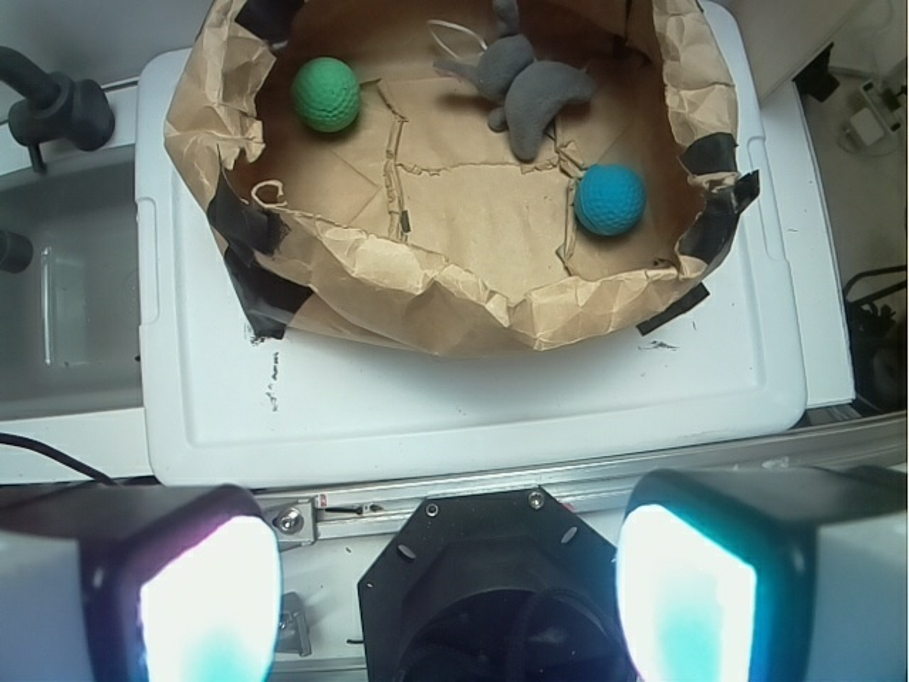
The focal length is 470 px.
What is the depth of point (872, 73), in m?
0.293
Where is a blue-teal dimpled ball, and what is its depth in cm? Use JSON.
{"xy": [611, 199], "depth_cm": 26.2}
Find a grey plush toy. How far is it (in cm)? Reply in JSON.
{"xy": [529, 85], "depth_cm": 26.0}
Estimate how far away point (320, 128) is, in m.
0.278
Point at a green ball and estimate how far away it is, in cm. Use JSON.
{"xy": [328, 95], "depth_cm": 26.3}
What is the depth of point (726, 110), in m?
0.192
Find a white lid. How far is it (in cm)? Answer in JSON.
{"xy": [469, 399], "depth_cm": 28.4}
